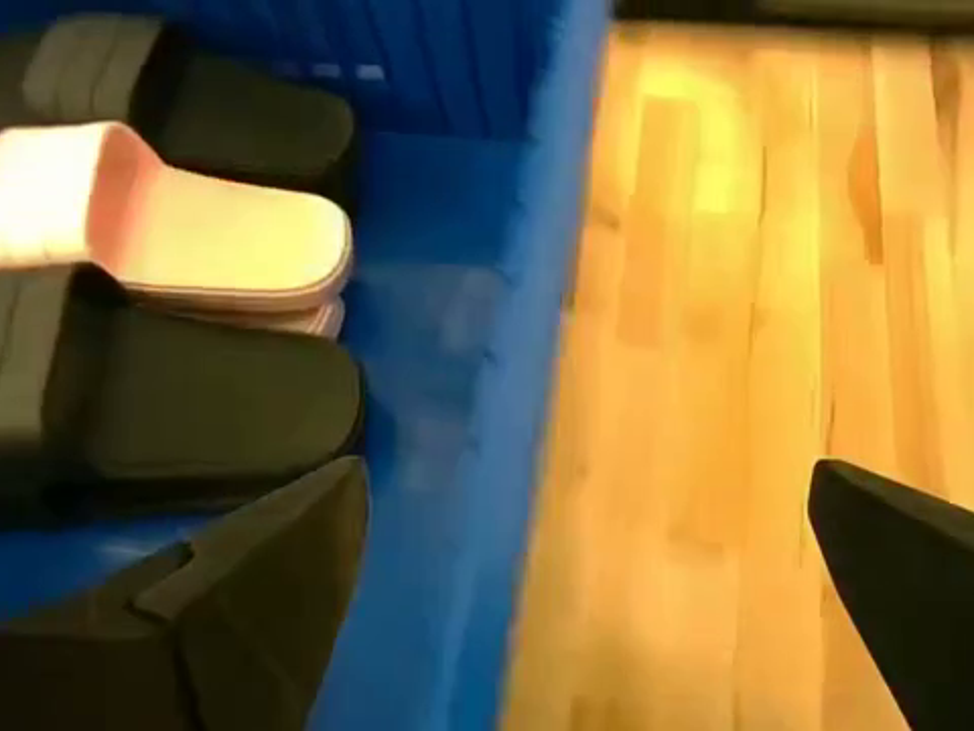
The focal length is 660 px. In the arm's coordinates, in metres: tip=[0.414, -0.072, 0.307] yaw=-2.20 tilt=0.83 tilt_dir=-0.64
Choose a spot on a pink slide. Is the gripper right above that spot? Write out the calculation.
Pink slide: at (55, 193)
Going straight down, the gripper lands at: (547, 644)
Gap right in the picture: about -0.275 m
Gap up in the picture: about 0.219 m
Picture right, in the arm's axes = (cos(yaw), sin(yaw)) = (cos(-2.20), sin(-2.20)) = (-0.589, -0.808)
Picture up, in the arm's axes = (-sin(yaw), cos(yaw)) = (0.808, -0.589)
Move = gap right * picture right + gap up * picture up = -0.275 * (-0.589, -0.808) + 0.219 * (0.808, -0.589) = (0.339, 0.093) m
New position = tip + move = (0.414, -0.072) + (0.339, 0.093) = (0.753, 0.021) m
Distance to move = sqrt(0.339^2 + 0.093^2) = 0.352 m
Lined up (within 0.02 m)? 0.352 >= 0.02, so no
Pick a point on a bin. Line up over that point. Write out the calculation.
Bin: at (461, 74)
Going straight down, the gripper lands at: (547, 644)
Gap right in the picture: about -0.059 m
Gap up in the picture: about 0.351 m
Picture right, in the arm's axes = (cos(yaw), sin(yaw)) = (cos(-2.20), sin(-2.20)) = (-0.589, -0.808)
Picture up, in the arm's axes = (-sin(yaw), cos(yaw)) = (0.808, -0.589)
Move = gap right * picture right + gap up * picture up = -0.059 * (-0.589, -0.808) + 0.351 * (0.808, -0.589) = (0.318, -0.159) m
New position = tip + move = (0.414, -0.072) + (0.318, -0.159) = (0.732, -0.231) m
Distance to move = sqrt(0.318^2 + (-0.159)^2) = 0.356 m
Lined up before moving (within 0.02 m)? 0.356 >= 0.02, so no
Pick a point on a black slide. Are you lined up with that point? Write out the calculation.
Black slide: at (236, 124)
Going straight down, the gripper lands at: (547, 644)
Gap right in the picture: about -0.206 m
Gap up in the picture: about 0.309 m
Picture right, in the arm's axes = (cos(yaw), sin(yaw)) = (cos(-2.20), sin(-2.20)) = (-0.589, -0.808)
Picture up, in the arm's axes = (-sin(yaw), cos(yaw)) = (0.808, -0.589)
Move = gap right * picture right + gap up * picture up = -0.206 * (-0.589, -0.808) + 0.309 * (0.808, -0.589) = (0.371, -0.016) m
New position = tip + move = (0.414, -0.072) + (0.371, -0.016) = (0.785, -0.088) m
Distance to move = sqrt(0.371^2 + (-0.016)^2) = 0.371 m
Lined up (within 0.02 m)? 0.371 >= 0.02, so no
